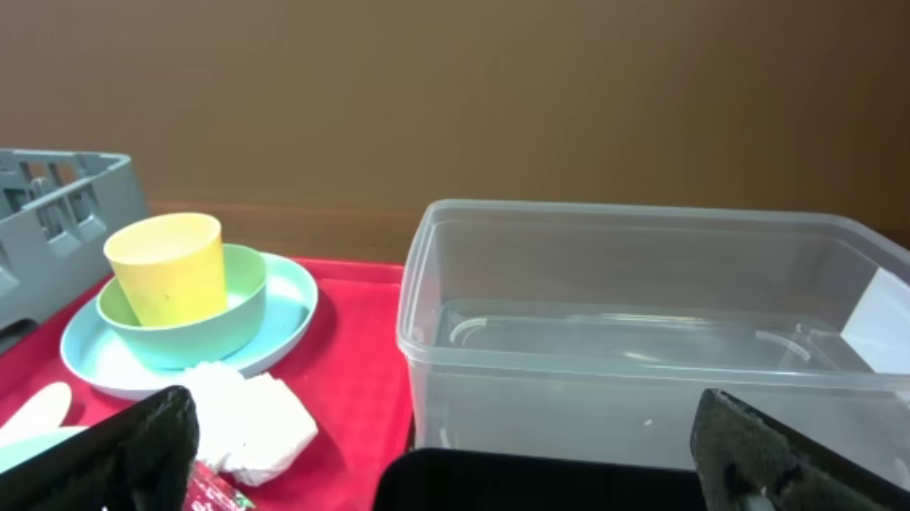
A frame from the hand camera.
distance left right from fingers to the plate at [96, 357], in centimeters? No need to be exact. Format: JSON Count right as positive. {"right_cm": -25}
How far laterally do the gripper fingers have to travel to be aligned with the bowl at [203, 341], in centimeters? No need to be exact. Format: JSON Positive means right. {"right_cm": -16}
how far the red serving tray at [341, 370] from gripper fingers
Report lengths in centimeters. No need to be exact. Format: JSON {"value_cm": 30}
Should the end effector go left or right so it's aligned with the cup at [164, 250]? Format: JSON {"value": "left"}
